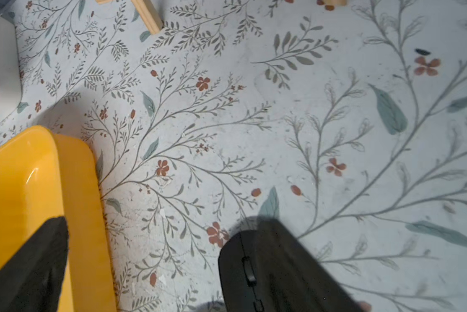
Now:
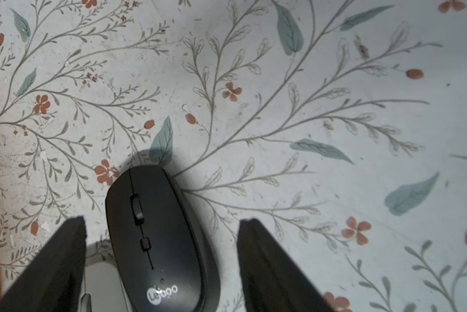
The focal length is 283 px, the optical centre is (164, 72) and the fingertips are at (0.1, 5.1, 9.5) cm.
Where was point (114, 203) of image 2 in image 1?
[226, 264]
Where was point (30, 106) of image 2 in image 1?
[153, 169]
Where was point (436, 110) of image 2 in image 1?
out of view
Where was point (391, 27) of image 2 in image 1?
out of view
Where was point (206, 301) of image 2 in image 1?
out of view
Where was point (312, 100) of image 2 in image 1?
[426, 180]
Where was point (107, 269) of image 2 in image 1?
out of view
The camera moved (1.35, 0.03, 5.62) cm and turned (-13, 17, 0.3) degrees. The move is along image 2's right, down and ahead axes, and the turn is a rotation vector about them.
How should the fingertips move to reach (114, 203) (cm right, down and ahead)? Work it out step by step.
Same point in image 1: (226, 264)
Lens distortion: small
Corrected for the turn = (226, 264) rotated by (13, -17, -0.3) degrees = (139, 179)
Shift in x = 139 - 114 = 25 px
Pixels from centre = 139 - 164 = -25 px
Depth = (focal length * move right - pixels from centre * move ahead) / shift = (283 * 1.35 - (-25) * 5.62) / 25 = (382.05 - (-140.5)) / 25 = 522.55 / 25 = 20.9 cm
Right of the camera ~ -3.7 cm
Down from the camera ~ 9.1 cm
Offset = (right, down, depth) - fingertips = (-3.7, 9.1, 20.9) - (0.1, 5.1, 9.5) = (-3.8, 4.0, 11.4) cm
Would the fingertips close on that exact spot? no
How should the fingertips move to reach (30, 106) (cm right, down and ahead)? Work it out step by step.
Same point in image 1: (153, 169)
Lens distortion: small
Corrected for the turn = (153, 169) rotated by (13, -17, -0.3) degrees = (68, 105)
Shift in x = 68 - 30 = 38 px
Pixels from centre = 68 - 164 = -96 px
Depth = (focal length * move right - pixels from centre * move ahead) / shift = (283 * 1.35 - (-96) * 5.62) / 38 = (382.05 - (-539.52)) / 38 = 921.57 / 38 = 24.3 cm
Right of the camera ~ -11.5 cm
Down from the camera ~ 2.7 cm
Offset = (right, down, depth) - fingertips = (-11.5, 2.7, 24.3) - (0.1, 5.1, 9.5) = (-11.6, -2.4, 14.8) cm
Would the fingertips close on that exact spot? no
